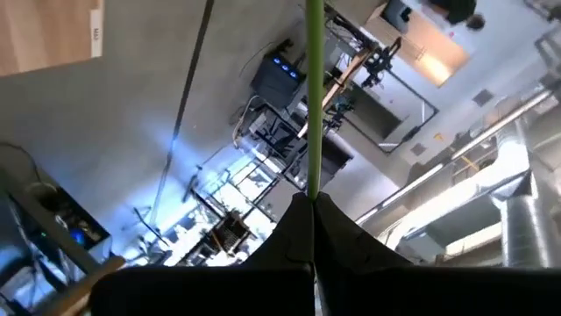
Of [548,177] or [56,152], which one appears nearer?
[56,152]

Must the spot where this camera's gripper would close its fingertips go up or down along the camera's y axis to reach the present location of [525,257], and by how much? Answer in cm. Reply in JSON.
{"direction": "down", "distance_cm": 60.5}

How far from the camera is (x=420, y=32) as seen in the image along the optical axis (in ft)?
13.12

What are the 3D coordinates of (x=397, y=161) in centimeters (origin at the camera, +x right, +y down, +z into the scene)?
(181.4, 1.6, 454.8)

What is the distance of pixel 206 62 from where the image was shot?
2217mm

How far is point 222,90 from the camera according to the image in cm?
279.0

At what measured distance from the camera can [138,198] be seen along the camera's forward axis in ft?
9.72

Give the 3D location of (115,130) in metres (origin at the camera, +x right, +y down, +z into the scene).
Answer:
(-1.145, -0.200, 1.896)

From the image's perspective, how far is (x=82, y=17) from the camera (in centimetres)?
31.3

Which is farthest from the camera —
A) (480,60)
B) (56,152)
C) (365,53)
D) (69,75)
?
(480,60)

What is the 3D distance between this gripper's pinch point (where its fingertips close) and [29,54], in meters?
0.36

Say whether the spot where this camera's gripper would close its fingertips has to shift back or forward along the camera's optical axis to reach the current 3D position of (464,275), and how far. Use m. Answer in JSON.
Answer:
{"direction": "back", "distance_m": 0.074}

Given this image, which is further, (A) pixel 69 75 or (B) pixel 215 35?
(B) pixel 215 35

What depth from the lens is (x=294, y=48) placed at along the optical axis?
3.40 metres

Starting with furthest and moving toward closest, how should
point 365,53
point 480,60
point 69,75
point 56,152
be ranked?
point 480,60 > point 365,53 > point 56,152 > point 69,75

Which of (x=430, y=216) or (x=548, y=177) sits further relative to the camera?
(x=430, y=216)

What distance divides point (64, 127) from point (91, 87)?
277mm

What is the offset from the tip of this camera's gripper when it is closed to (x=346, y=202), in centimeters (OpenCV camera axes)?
(105.9, 71.1, 479.0)

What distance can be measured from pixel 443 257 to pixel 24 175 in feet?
13.02

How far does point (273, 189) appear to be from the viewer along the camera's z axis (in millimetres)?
4639

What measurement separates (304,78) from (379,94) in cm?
147.7

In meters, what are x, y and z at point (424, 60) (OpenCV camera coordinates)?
(2.034, -1.453, 4.088)

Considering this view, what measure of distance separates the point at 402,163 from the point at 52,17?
15.658ft

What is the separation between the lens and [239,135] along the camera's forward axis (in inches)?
158.27

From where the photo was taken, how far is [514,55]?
366.2 cm

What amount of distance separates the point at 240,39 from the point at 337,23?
150.8 cm

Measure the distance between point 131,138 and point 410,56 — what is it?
12.693ft
